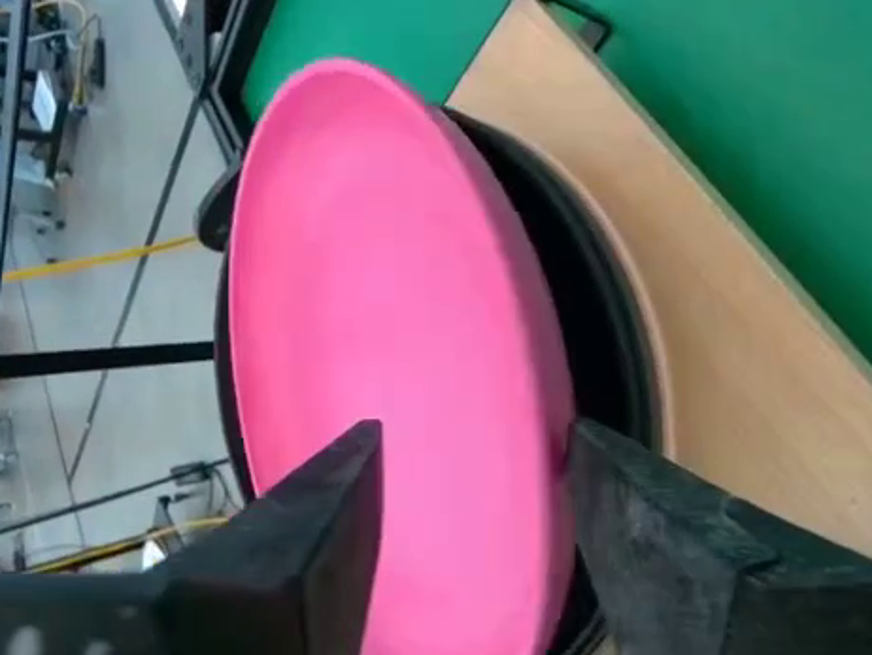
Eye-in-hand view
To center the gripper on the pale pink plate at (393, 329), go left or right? Going by the photo, left.
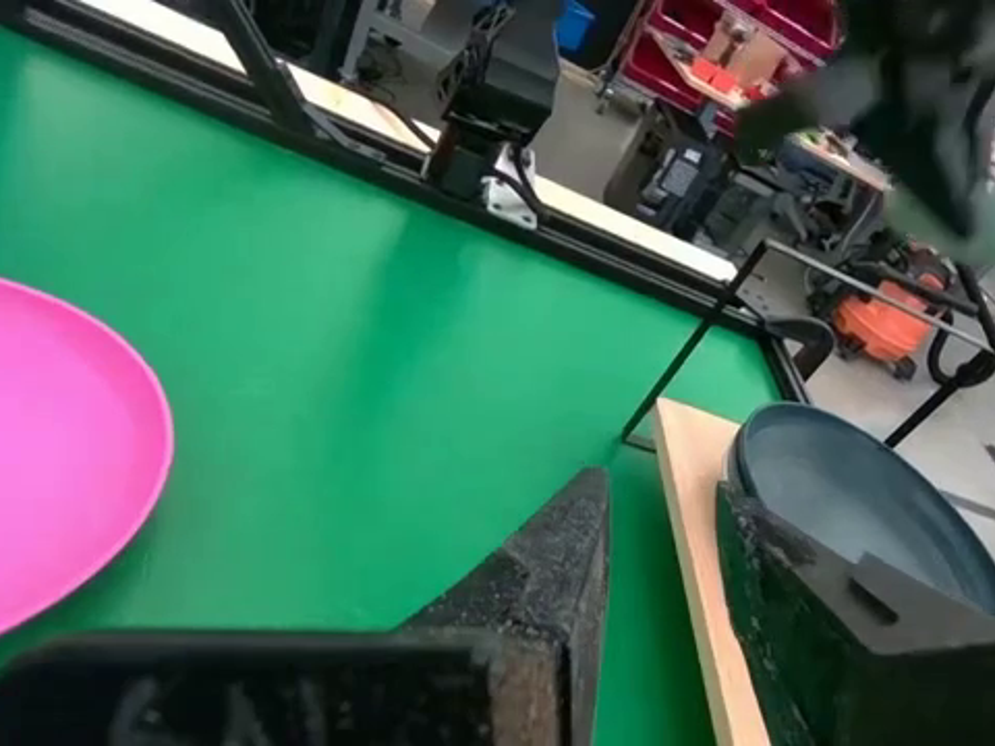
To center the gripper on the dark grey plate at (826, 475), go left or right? Going by the photo, right.
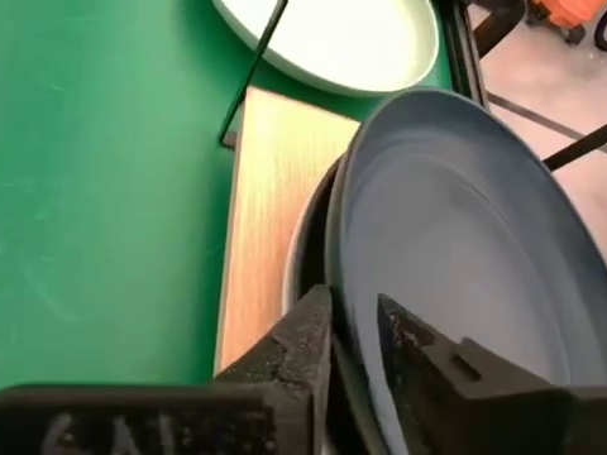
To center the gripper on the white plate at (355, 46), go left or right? Going by the photo, right.
